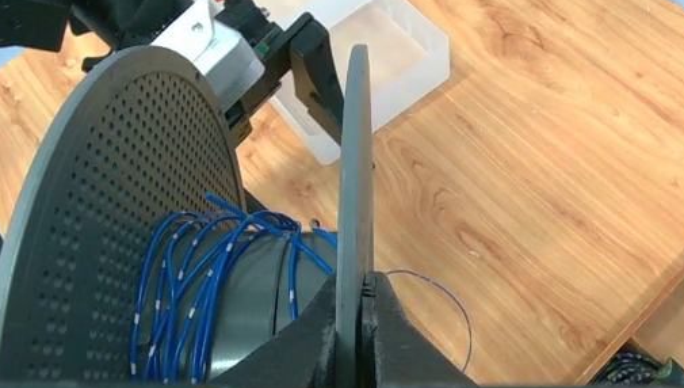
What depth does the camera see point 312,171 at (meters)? Estimated at 0.604 meters.
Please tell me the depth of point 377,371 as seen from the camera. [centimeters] 8.2 centimeters from the camera.
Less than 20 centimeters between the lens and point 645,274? no
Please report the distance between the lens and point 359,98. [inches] Its depth is about 5.7 inches.
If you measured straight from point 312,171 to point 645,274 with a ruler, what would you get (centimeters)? About 33.0 centimeters.
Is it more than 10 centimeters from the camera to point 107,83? yes
